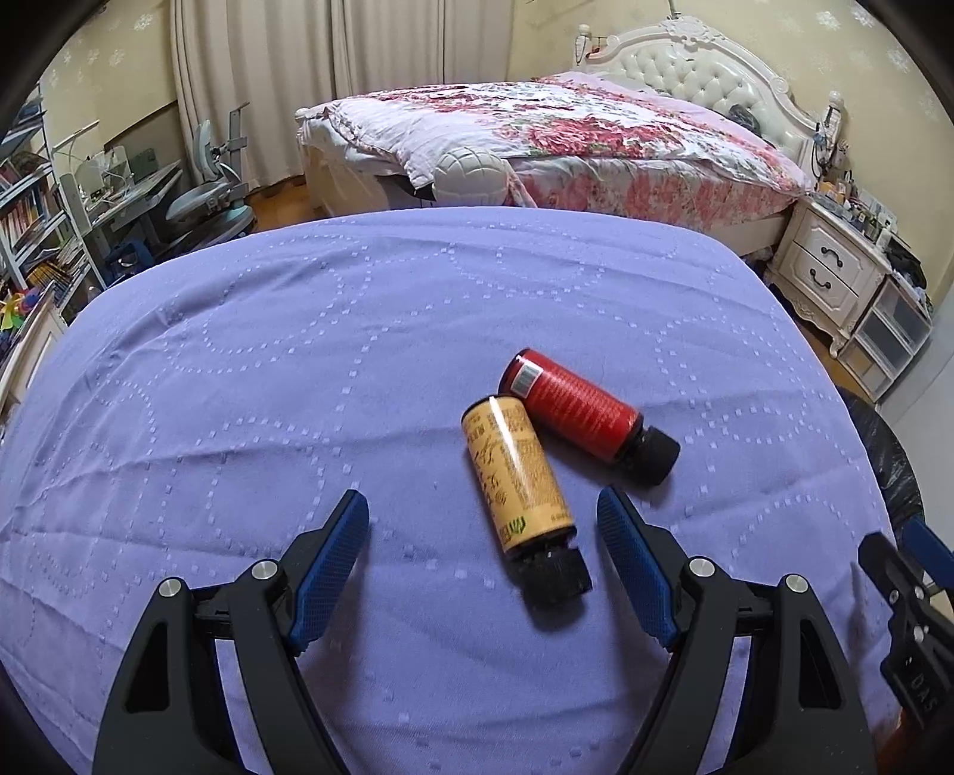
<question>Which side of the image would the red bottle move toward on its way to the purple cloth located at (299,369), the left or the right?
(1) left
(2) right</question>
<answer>(1) left</answer>
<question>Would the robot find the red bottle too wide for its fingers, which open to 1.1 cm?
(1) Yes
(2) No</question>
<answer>(1) Yes</answer>
